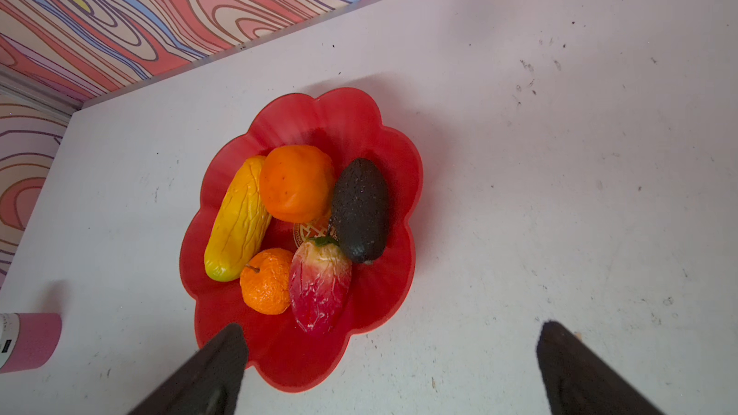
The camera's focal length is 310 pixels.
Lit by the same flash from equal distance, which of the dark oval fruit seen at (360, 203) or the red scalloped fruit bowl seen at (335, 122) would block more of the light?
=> the red scalloped fruit bowl
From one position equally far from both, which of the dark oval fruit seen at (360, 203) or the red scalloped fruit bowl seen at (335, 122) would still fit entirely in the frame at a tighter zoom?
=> the dark oval fruit
